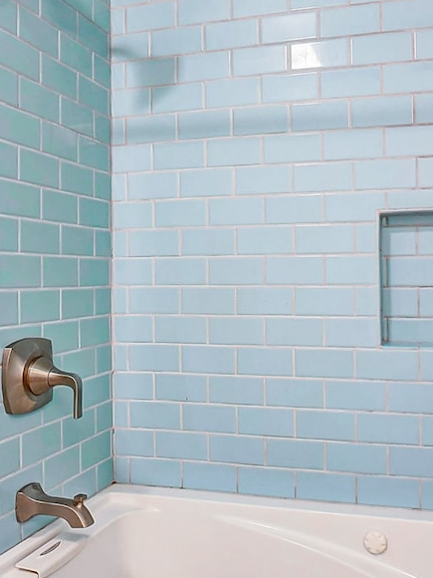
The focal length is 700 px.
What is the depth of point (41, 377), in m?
1.54
